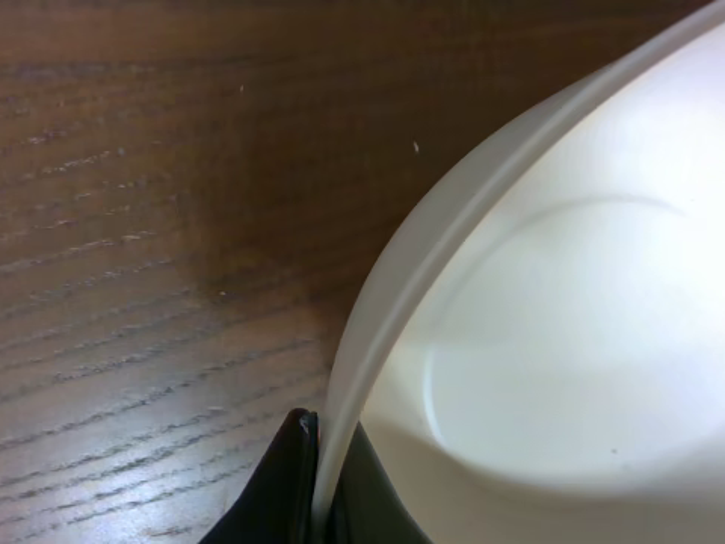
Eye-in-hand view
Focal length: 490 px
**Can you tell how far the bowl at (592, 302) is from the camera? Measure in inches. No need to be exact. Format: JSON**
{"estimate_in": 5}

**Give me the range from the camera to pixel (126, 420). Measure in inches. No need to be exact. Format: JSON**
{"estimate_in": 5}

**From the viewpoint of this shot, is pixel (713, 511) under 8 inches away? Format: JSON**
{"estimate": true}

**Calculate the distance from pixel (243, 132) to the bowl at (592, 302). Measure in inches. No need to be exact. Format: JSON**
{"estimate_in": 4}

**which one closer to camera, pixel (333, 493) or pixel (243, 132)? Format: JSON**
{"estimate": "pixel (333, 493)"}

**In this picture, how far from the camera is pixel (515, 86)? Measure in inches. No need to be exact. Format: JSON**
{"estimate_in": 5}

